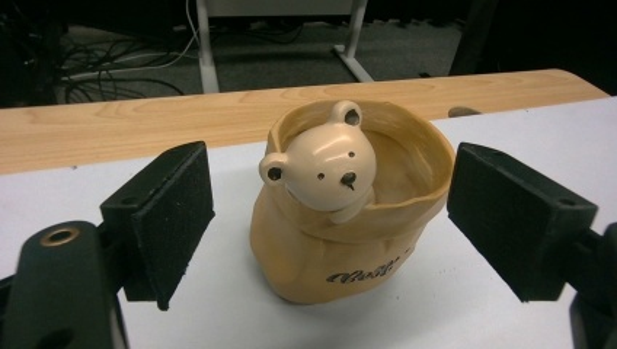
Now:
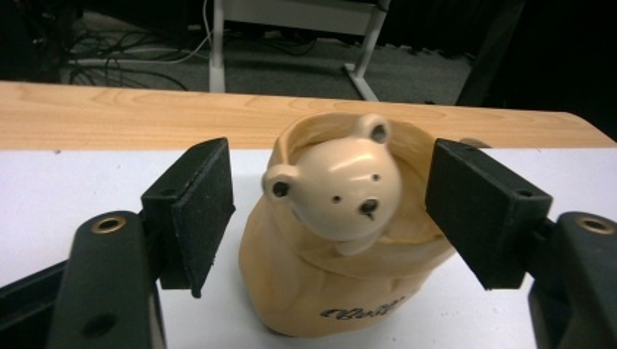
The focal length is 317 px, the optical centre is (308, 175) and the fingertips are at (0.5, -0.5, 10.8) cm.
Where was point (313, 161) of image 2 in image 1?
[299, 147]
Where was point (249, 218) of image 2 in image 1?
[255, 205]
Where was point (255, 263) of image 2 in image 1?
[264, 244]
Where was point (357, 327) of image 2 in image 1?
[362, 290]
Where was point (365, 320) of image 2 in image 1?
[368, 282]
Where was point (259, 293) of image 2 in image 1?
[272, 268]
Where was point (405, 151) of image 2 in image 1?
[387, 128]
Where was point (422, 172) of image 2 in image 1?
[405, 145]
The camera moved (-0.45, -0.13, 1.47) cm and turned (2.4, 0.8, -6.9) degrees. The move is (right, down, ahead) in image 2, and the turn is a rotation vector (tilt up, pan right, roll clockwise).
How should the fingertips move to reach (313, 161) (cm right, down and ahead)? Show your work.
In image 1: (299, 147)
Lens distortion: small
Without the rotation = (299, 147) rotated by (-2.4, -0.8, 6.9) degrees = (297, 159)
Parallax in x = 297 − 313 = -16 px
Pixels from centre = 297 − 308 = -11 px
Depth = (focal length × move right − pixels from centre × move ahead) / parallax = (317 × (-0.45) − (-11) × 1.47) / (-16) = (-142.65 − (-16.17)) / (-16) = -126.48 / (-16) = 7.9 cm
Right of the camera = (x − centre x) × depth / focal length = (313 − 308) × 7.9 / 317 = 0.1 cm
Down from the camera = (y − centre y) × depth / focal length = (161 − 175) × 7.9 / 317 = -0.3 cm
Offset = (right, down, depth) − fingertips = (0.1, -0.3, 7.9) − (0.5, -0.5, 10.8) = (-0.4, 0.2, -2.9) cm
Between the fingers? maybe
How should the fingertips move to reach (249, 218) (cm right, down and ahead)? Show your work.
In image 1: (255, 205)
Lens distortion: small
Without the rotation = (255, 205) rotated by (-2.4, -0.8, 6.9) degrees = (246, 212)
Parallax in y = 212 − 218 = -6 px, too small to triangulate
Depth ≈ 13.4 cm
Right of the camera = (x − centre x) × depth / focal length = (249 − 308) × 13.4 / 317 = -2.5 cm
Down from the camera = (y − centre y) × depth / focal length = (218 − 175) × 13.4 / 317 = 1.8 cm
Offset = (right, down, depth) − fingertips = (-2.5, 1.8, 13.4) − (0.5, -0.5, 10.8) = (-3.0, 2.3, 2.6) cm
Between the fingers? no
